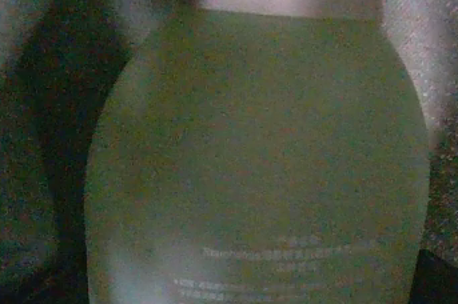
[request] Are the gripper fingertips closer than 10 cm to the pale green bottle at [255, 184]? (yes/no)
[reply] yes
